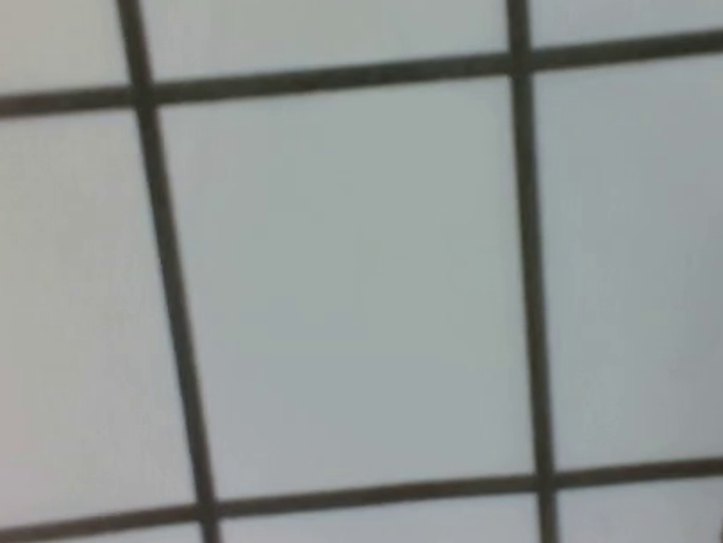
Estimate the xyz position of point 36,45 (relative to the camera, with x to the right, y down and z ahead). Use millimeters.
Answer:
(-39, -27, 135)

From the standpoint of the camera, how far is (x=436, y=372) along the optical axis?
0.147m

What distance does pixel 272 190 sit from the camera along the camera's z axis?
140 millimetres

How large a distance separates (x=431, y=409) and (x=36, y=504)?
5.6cm

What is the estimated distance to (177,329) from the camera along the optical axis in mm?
145

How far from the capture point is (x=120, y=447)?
0.492ft

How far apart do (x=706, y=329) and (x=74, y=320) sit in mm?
85

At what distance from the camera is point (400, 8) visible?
0.135m

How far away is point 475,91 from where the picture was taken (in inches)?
5.41

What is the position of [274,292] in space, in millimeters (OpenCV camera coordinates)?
(-12, 3, 144)

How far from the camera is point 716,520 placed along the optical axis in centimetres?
15.6

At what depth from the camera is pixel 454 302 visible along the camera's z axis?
0.145 m

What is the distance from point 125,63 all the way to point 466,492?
0.074 m

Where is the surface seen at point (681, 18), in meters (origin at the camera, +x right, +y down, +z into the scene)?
(0.040, -0.032, 0.136)

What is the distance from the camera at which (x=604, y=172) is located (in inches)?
5.55

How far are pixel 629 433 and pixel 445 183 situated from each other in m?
0.045

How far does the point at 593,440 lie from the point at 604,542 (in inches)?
0.66

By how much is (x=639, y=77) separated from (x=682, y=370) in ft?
0.135
